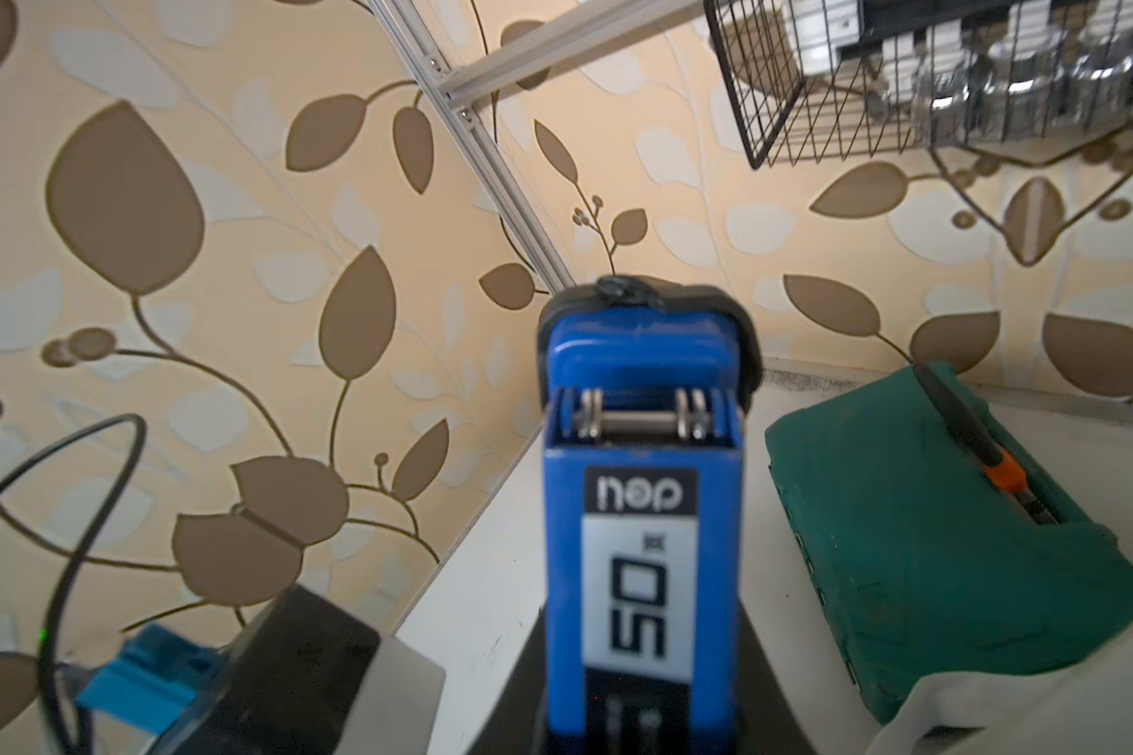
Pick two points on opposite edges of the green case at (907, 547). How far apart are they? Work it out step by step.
Physical span ≈ 20.0 cm
Edges: (813, 584), (1060, 488)
Apparent span = √((1060 - 813)² + (584 - 488)²) = 265 px
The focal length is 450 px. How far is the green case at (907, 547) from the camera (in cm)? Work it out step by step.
Distance from the camera = focal length · physical span / apparent span = 450 · 20.0 / 265 = 34.0 cm
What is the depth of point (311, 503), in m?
0.549
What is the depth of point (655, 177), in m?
0.535
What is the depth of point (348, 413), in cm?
57.2
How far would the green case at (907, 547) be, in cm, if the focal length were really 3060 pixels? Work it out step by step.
Distance from the camera = focal length · physical span / apparent span = 3060 · 20.0 / 265 = 230.9 cm
